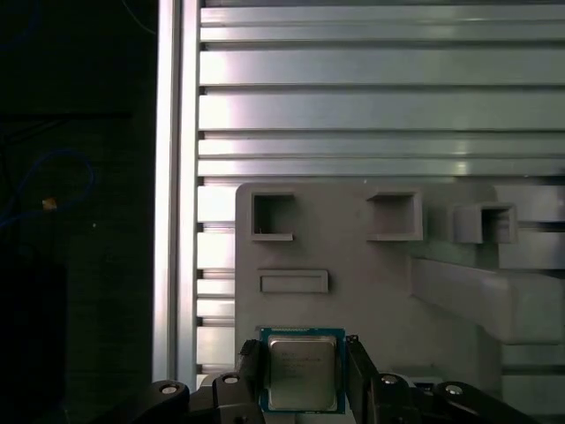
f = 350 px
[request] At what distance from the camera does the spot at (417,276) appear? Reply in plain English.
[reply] The estimated depth of the spot at (417,276) from the camera is 27.2 cm.
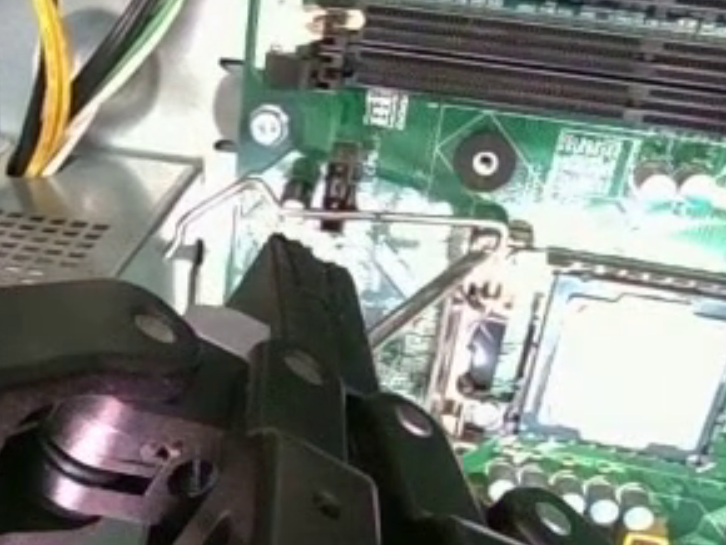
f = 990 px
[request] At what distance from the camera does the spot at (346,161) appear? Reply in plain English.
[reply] The estimated depth of the spot at (346,161) from the camera is 20.3 cm.
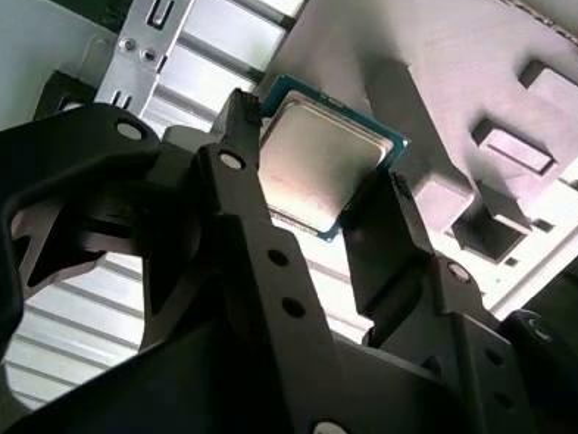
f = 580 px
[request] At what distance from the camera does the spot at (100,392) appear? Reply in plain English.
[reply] The estimated depth of the spot at (100,392) from the camera is 6.5 cm.
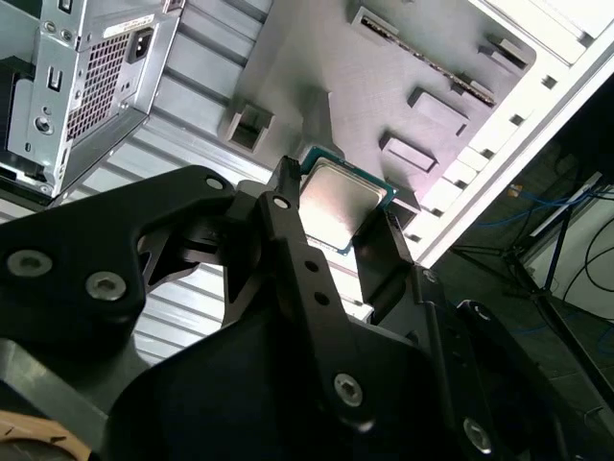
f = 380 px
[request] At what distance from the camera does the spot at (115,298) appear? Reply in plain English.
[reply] The estimated depth of the spot at (115,298) from the camera is 6.4 cm.
